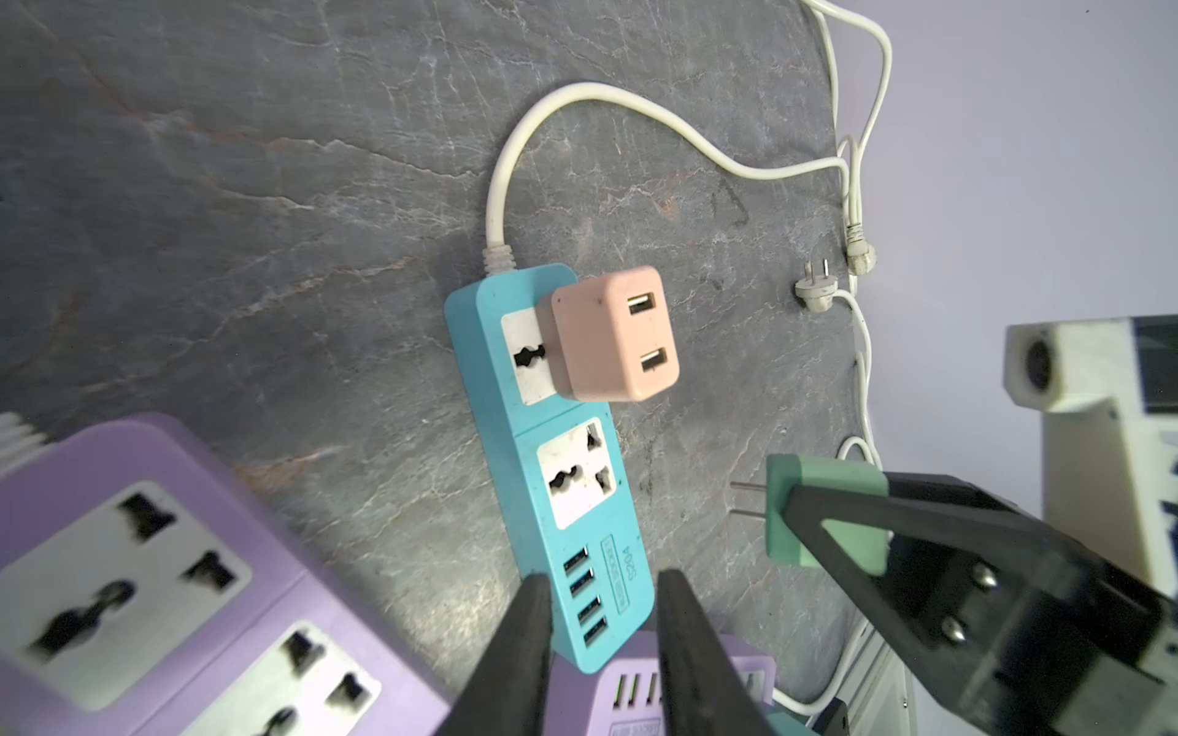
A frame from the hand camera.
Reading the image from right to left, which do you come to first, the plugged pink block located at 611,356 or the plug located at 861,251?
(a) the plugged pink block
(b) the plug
(b)
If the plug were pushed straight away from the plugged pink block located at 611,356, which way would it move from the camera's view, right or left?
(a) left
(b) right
(b)
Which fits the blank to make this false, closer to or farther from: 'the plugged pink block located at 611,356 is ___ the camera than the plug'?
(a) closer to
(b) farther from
(b)
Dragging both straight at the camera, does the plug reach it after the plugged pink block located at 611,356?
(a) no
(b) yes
(b)
